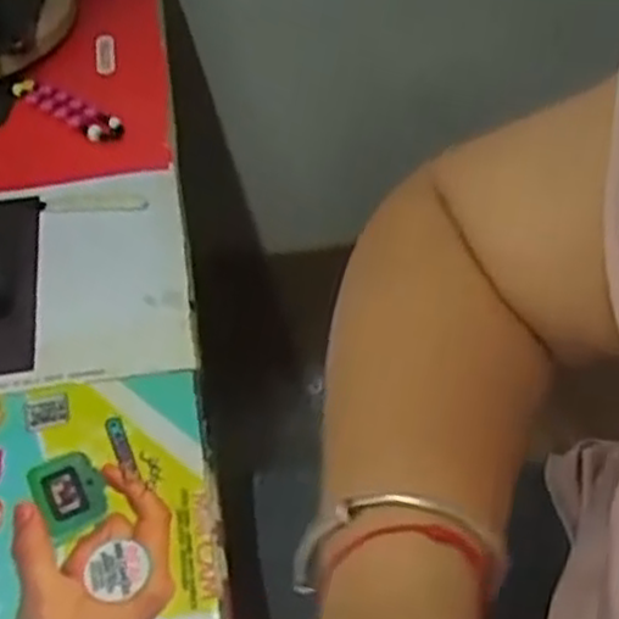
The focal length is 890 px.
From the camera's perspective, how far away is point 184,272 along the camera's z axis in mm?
501

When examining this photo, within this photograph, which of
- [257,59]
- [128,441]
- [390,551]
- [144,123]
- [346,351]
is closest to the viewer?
[390,551]

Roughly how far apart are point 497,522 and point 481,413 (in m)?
0.046

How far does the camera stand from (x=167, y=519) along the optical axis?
0.404m

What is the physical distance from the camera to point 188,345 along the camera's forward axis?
0.471m

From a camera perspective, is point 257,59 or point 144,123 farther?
point 257,59

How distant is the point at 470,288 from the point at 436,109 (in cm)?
60.2

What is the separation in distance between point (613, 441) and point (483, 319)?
250 millimetres

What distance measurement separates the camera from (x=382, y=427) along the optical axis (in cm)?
36.7

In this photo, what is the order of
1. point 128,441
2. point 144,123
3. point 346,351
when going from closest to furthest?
point 346,351 → point 128,441 → point 144,123

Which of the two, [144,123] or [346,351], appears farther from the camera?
[144,123]

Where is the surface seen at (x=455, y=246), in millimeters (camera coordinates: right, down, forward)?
(57, -24, 352)

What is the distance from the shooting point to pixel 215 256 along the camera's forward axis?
3.479ft

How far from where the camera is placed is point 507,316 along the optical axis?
1.111ft

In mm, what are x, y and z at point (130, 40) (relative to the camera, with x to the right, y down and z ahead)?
(-128, -192, 640)

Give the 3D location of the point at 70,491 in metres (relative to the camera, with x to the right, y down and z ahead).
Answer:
(-0.112, 0.085, 0.411)

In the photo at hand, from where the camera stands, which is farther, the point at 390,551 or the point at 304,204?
the point at 304,204

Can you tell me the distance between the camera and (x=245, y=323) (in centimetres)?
108.8

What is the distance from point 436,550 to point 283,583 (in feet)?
0.821

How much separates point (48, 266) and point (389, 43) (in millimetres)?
435

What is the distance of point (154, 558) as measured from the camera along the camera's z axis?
1.278 feet

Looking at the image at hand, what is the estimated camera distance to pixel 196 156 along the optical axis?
1.002m

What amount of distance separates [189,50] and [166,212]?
437 mm
